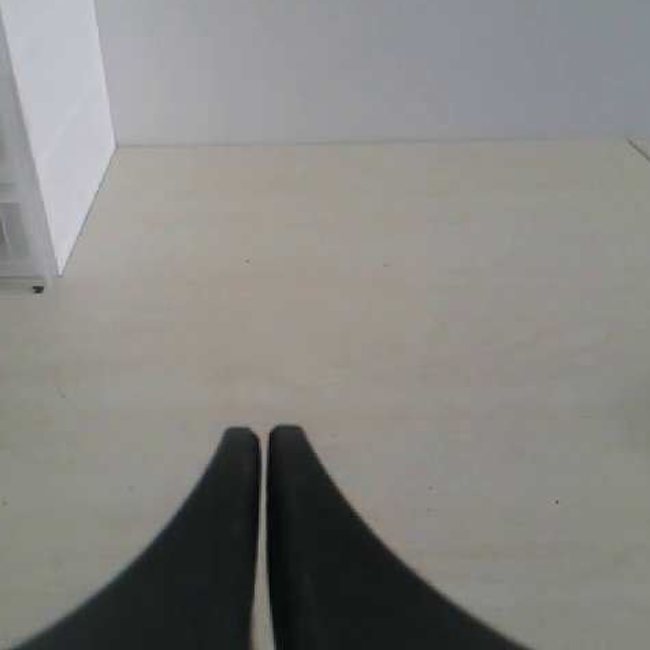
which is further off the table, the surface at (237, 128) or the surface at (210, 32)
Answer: surface at (210, 32)
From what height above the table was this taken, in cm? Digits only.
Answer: 26.9
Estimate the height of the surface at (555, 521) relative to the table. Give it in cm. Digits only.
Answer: 0.0
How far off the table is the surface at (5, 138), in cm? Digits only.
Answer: 10.9
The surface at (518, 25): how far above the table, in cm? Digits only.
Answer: 11.5
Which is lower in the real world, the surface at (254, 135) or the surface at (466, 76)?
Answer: surface at (254, 135)
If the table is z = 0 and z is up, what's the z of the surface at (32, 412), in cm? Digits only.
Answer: 0.0
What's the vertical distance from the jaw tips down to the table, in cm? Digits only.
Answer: 17.4
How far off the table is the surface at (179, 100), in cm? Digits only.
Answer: 5.0
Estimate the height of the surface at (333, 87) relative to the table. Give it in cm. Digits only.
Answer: 6.2
